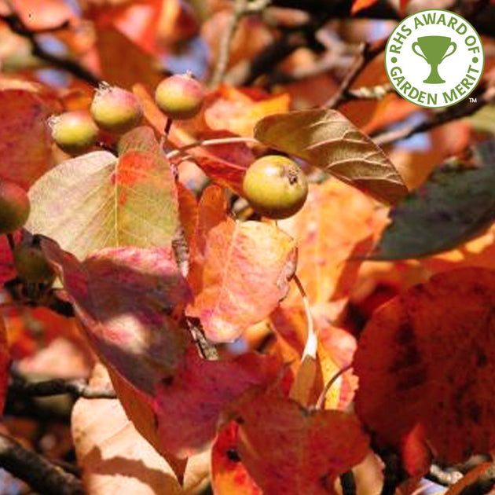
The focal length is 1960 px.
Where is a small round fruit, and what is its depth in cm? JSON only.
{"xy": [275, 186], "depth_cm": 58.5}
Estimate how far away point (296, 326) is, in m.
0.678
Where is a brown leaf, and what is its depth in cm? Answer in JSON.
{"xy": [333, 150], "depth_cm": 60.5}
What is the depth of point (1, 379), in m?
0.591
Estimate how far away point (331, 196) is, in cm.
79.0
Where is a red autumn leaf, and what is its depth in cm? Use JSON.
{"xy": [127, 309], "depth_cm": 54.3}
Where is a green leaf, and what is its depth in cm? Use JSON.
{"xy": [108, 202], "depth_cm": 58.7}
